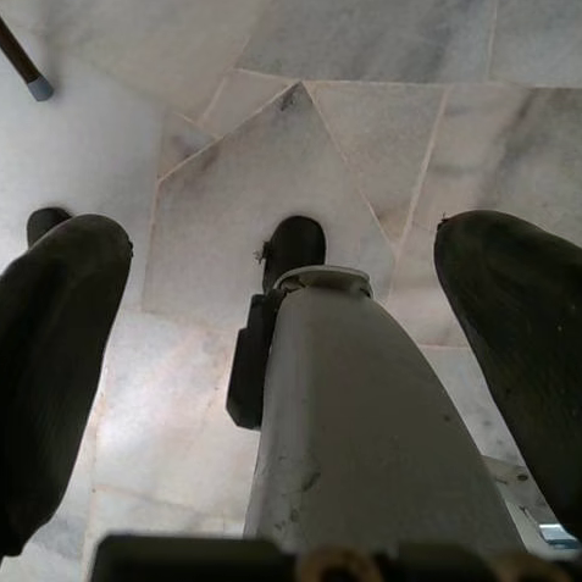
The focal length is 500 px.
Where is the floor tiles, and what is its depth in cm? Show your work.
Position in the image: (321, 143)
Endpoints: (143, 298), (355, 182)
Span in pixels = sqrt((355 - 143)**2 + (298 - 182)**2) = 242 px
True span ~ 29.7 cm
Depth = focal length * true span / span in pixels = 500 * 29.7 / 242 = 61.4 cm
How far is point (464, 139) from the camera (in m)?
0.579
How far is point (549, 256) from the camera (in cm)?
7.4
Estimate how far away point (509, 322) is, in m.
0.079
